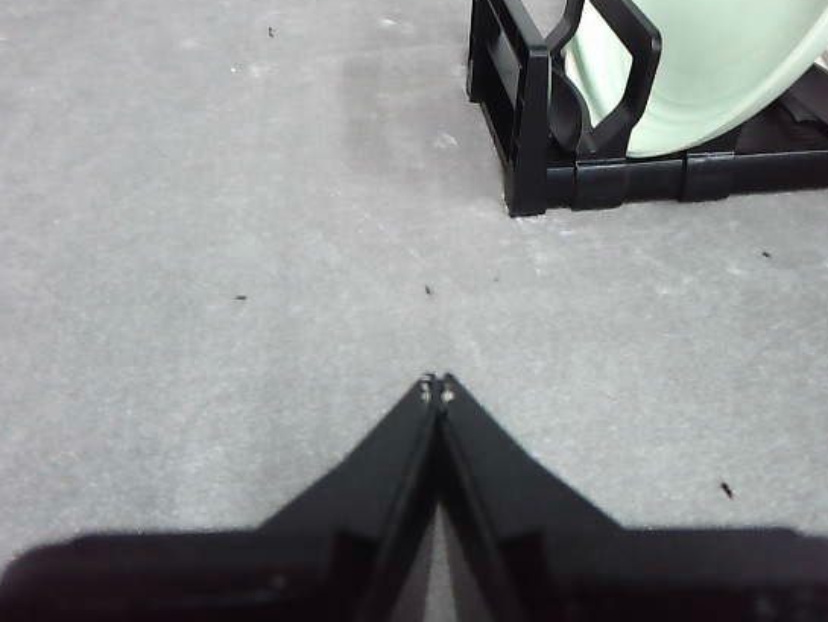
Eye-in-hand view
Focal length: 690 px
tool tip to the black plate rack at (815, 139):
0.287 m
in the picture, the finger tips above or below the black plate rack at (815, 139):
below
